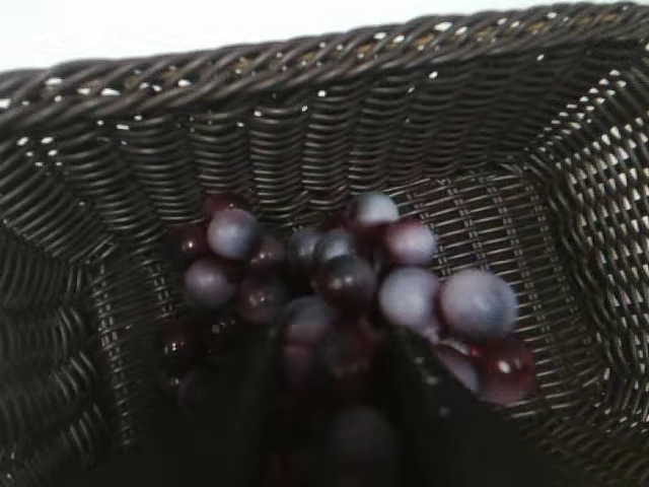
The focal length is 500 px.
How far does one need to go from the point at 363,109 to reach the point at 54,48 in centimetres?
16.5

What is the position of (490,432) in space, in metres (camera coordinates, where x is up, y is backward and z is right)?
(-0.033, -0.081, 0.027)

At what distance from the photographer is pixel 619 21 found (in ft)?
0.605

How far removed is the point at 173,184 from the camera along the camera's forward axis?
0.654ft

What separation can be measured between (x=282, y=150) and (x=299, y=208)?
0.048 meters

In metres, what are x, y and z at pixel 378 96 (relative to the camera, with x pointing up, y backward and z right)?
(0.049, -0.188, 0.020)

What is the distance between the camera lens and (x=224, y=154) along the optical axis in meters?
0.192

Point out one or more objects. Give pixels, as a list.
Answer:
- grape (345, 289)

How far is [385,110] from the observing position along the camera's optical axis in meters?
0.195

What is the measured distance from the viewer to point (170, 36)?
0.269 metres

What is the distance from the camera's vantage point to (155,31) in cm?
26.8

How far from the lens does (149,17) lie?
0.881 feet

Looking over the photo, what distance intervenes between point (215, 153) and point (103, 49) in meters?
0.117

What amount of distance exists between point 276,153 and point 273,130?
0.015 meters

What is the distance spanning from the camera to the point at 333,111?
0.187 meters
